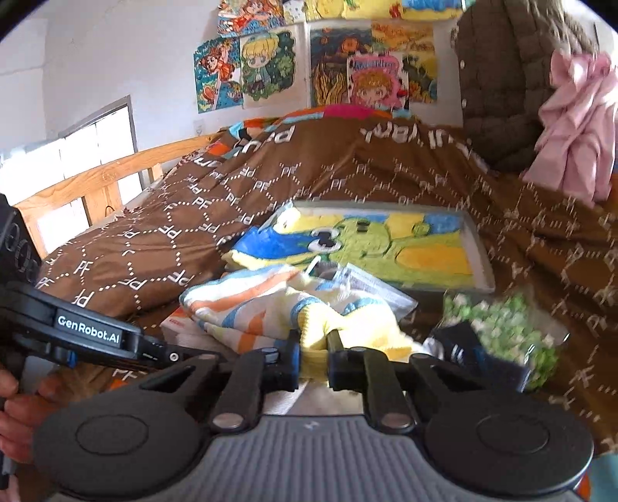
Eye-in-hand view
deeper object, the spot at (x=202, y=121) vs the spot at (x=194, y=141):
the spot at (x=202, y=121)
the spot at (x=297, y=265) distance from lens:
17.4 inches
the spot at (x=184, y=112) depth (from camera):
47.2 inches
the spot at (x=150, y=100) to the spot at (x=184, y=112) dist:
10.9 inches
